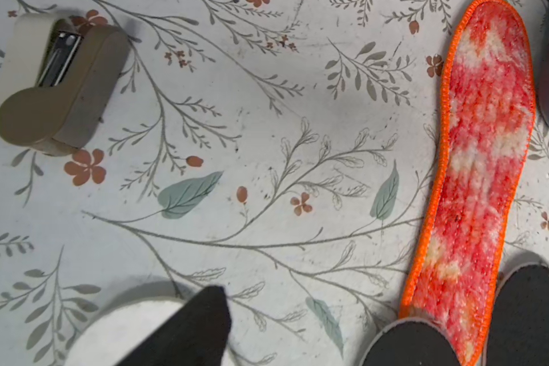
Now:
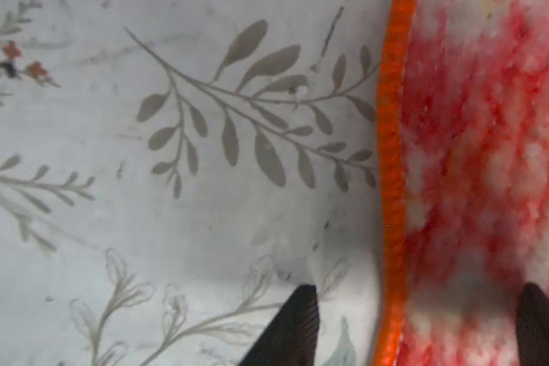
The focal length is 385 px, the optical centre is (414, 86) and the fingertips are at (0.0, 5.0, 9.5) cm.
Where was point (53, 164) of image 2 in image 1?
[289, 80]
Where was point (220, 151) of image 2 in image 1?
[353, 83]
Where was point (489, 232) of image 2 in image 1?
[478, 133]
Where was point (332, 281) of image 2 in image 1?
[391, 142]
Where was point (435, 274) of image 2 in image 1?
[460, 145]
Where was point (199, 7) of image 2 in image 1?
[353, 34]
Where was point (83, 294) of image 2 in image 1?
[288, 135]
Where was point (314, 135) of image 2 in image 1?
[388, 83]
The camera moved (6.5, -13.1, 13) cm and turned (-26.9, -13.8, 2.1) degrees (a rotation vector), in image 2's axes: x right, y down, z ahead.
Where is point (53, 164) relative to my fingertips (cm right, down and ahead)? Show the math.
Match in image 1: (289, 80)
Lens distortion: small
Without the rotation = (289, 80) rotated by (26.9, 13.8, -2.1) degrees = (375, -109)
Shift in x = 375 - 53 = 322 px
Pixels from centre = 375 - 414 = -39 px
Depth = (focal length * move right - pixels from centre * move ahead) / shift = (385 * 6.5 - (-39) * 13) / 322 = (2502.5 - (-507)) / 322 = 3009.5 / 322 = 9.3 cm
Right of the camera = (x - centre x) * depth / focal length = (53 - 414) * 9.3 / 385 = -8.7 cm
Down from the camera = (y - centre y) * depth / focal length = (164 - 86) * 9.3 / 385 = 1.9 cm
Offset = (right, down, depth) - fingertips = (-8.7, 1.9, 9.3) - (0.0, 5.0, 9.5) = (-8.7, -3.1, -0.2) cm
Is that point where the fingertips would close? no
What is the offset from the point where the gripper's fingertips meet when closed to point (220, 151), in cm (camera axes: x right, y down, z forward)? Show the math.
Match in image 1: (353, 83)
Lens distortion: small
Without the rotation = (353, 83) rotated by (26.9, 13.8, -2.1) degrees = (443, -112)
Shift in y = -112 - 151 = -263 px
Pixels from centre = -112 - 86 = -198 px
Depth = (focal length * move down - pixels from centre * move ahead) / shift = (385 * (-13.1) - (-198) * 13) / (-263) = (-5043.5 - (-2574)) / (-263) = -2469.5 / (-263) = 9.4 cm
Right of the camera = (x - centre x) * depth / focal length = (220 - 414) * 9.4 / 385 = -4.7 cm
Down from the camera = (y - centre y) * depth / focal length = (151 - 86) * 9.4 / 385 = 1.6 cm
Offset = (right, down, depth) - fingertips = (-4.7, 1.6, 9.4) - (0.0, 5.0, 9.5) = (-4.7, -3.4, -0.1) cm
Is that point where the fingertips would close? no
